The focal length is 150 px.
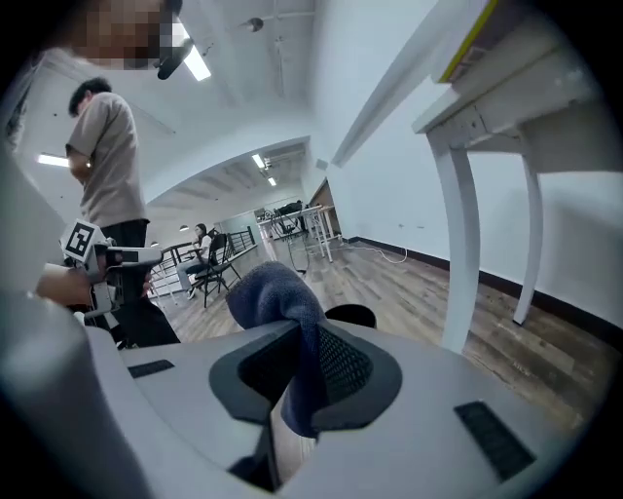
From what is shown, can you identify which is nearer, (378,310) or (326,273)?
(378,310)

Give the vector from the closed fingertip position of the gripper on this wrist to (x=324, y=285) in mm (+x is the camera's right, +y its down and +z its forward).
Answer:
(144, 298, 1258)

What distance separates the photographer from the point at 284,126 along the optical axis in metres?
2.235

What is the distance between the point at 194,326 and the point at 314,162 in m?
3.048

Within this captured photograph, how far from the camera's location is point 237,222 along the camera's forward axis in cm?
460.3

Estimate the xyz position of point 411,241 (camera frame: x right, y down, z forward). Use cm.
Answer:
(98.0, -6.7, 126.1)

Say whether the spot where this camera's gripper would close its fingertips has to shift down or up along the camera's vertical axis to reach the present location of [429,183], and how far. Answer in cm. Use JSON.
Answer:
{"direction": "up", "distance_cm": 52.5}

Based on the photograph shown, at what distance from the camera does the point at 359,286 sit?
45.54 inches

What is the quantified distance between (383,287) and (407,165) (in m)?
1.015

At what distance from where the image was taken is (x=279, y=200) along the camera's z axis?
4937mm

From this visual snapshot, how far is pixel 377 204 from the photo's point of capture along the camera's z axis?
1.674m

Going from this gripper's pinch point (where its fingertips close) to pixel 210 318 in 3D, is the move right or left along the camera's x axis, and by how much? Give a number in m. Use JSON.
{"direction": "left", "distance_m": 1.018}

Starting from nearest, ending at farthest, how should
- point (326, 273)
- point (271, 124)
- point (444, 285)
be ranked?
1. point (444, 285)
2. point (326, 273)
3. point (271, 124)

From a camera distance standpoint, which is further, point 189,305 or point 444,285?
point 189,305

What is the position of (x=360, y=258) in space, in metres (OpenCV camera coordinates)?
(0.621, 0.132, 1.751)

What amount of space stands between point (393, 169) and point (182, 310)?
309.2 cm

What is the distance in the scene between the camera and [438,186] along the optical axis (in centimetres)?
78.2

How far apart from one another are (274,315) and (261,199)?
5342 millimetres

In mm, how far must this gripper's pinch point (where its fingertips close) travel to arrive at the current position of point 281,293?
24

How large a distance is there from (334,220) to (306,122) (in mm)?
2400

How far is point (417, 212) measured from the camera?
1080 millimetres

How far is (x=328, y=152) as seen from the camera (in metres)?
2.231

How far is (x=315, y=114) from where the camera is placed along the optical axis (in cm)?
206.1

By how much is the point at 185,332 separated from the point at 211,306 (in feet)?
1.659

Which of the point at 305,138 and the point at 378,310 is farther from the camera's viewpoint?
the point at 305,138

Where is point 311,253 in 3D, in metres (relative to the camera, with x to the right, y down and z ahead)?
(0.033, 0.109, 2.740)

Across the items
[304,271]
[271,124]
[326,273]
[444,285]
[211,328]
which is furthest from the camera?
[271,124]
